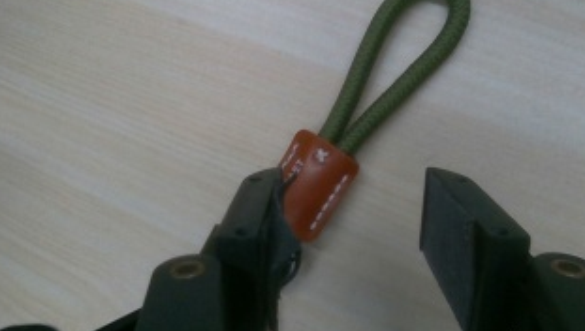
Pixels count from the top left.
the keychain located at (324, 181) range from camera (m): 0.135
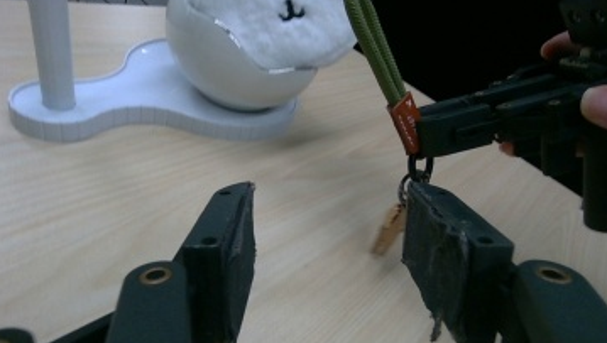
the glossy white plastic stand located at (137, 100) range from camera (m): 0.289
